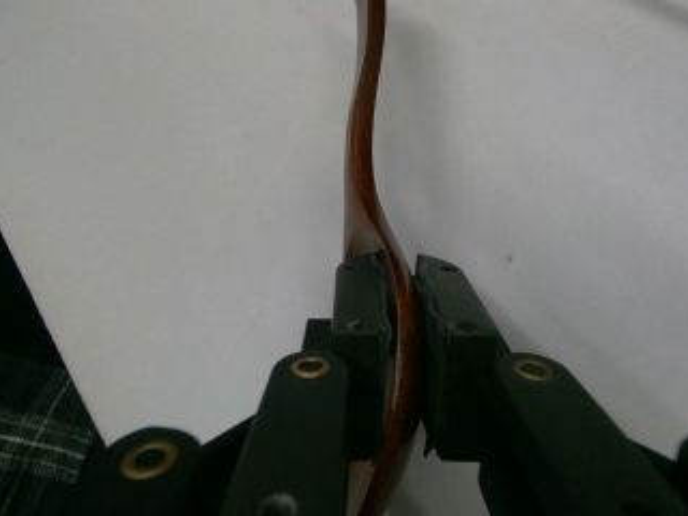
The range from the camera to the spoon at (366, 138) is 0.122 metres.
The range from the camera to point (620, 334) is 0.119 metres.
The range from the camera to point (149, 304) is 0.148 metres.
